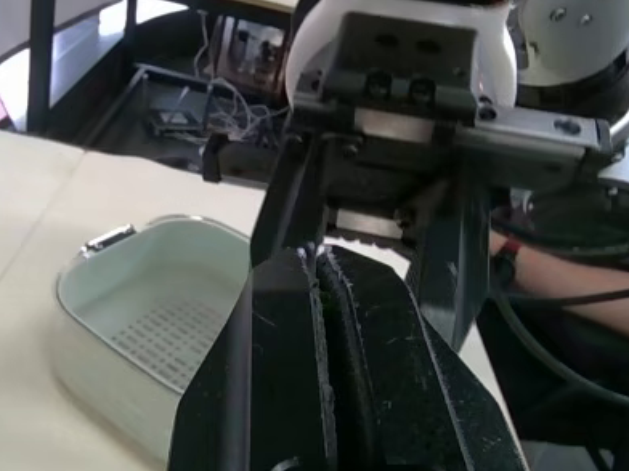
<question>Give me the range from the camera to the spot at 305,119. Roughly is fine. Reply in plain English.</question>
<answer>It's about 0.15 metres away.</answer>
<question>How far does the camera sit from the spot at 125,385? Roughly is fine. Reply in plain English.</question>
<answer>The spot at 125,385 sits about 0.33 metres away.</answer>
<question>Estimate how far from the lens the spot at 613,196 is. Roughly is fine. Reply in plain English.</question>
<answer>Estimated at 0.29 metres.</answer>
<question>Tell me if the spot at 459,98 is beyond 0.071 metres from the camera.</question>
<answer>yep</answer>
